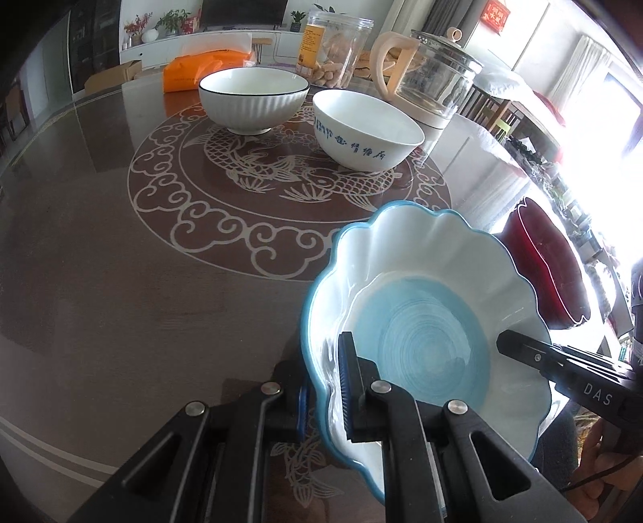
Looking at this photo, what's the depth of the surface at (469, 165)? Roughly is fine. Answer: 33 cm
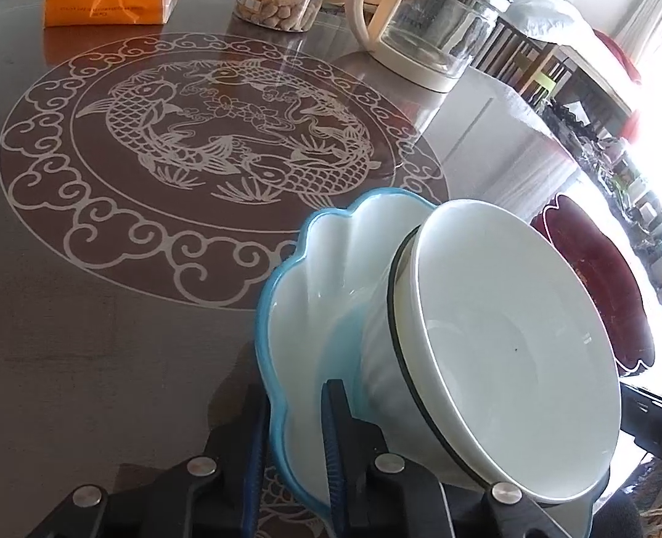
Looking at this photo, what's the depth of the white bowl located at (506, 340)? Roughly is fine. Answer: 15 cm
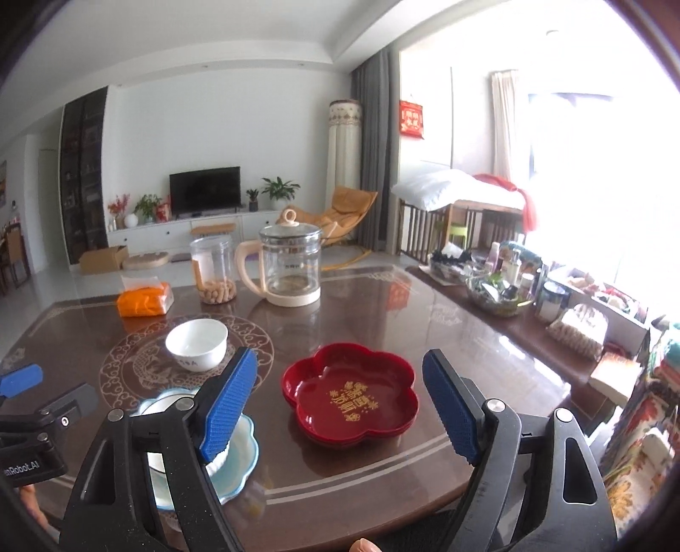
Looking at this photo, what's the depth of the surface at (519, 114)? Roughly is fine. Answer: 205 cm
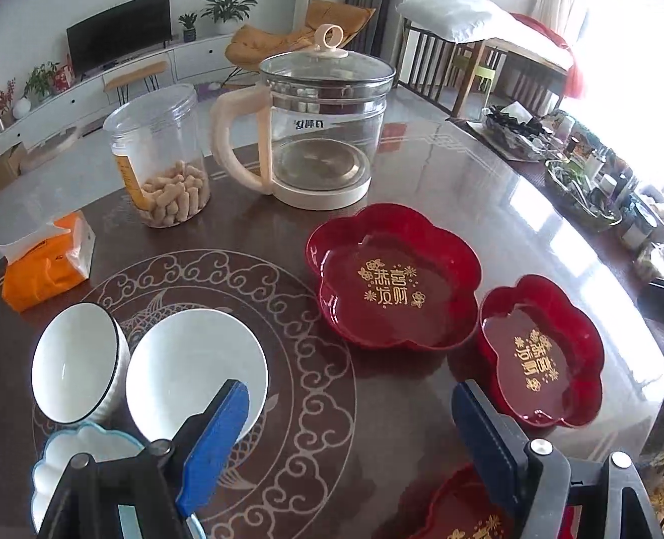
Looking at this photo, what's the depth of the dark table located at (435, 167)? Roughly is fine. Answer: 47 cm
